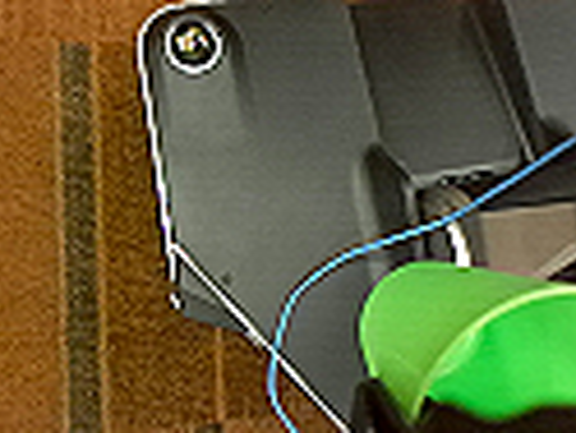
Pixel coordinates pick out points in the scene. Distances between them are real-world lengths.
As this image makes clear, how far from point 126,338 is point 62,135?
33.4 centimetres

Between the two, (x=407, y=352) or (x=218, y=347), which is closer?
(x=407, y=352)

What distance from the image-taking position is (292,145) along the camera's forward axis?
1.358 feet

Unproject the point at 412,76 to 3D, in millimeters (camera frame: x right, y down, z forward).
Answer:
(143, -162, 473)

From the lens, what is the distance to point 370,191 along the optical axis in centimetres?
41.1

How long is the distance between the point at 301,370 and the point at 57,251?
47.3 cm

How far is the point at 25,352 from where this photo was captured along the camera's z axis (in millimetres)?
659

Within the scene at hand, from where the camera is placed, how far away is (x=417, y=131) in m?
0.469

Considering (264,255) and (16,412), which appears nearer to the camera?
(264,255)

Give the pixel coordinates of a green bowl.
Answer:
(527, 347)

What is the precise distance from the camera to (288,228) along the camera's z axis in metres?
0.402

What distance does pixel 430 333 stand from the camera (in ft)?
0.463

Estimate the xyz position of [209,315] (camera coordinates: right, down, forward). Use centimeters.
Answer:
(-7.4, 9.5, 40.3)

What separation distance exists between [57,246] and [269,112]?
0.446 metres

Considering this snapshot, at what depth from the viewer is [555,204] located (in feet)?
0.884

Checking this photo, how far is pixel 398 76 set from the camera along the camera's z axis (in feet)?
1.544

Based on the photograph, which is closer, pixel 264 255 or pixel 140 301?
pixel 264 255

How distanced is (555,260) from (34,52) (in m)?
0.750
